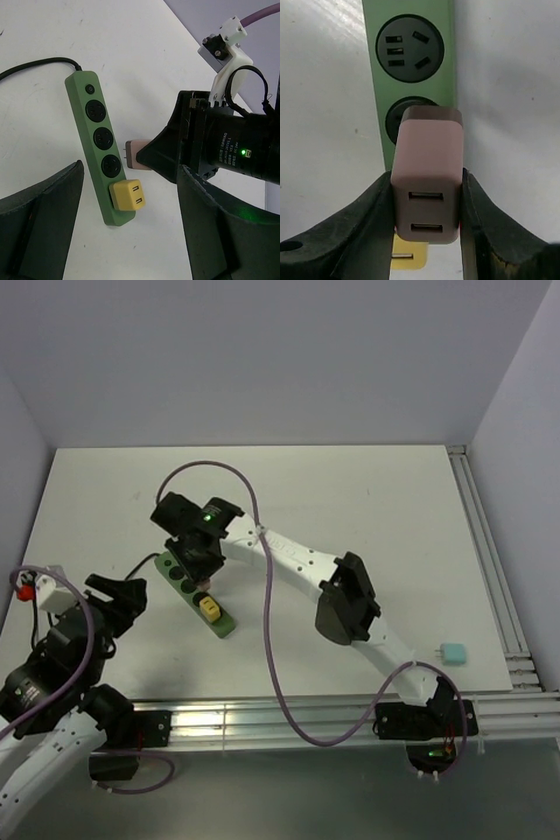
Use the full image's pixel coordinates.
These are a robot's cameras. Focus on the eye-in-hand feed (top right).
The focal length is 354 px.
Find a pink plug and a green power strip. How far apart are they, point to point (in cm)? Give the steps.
Pink plug: pixel (429, 158), depth ~ 13.0 cm
Green power strip: pixel (406, 1), depth ~ 17.7 cm
Offset across the image ~ 7.7 cm
Depth offset = 17.7 - 13.0 = 4.7 cm
Distance = sqrt(offset across the image**2 + depth offset**2) = sqrt(7.7**2 + 4.7**2) = 9.0 cm
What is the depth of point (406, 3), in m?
0.177
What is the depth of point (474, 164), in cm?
25.0
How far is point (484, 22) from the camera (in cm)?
20.6
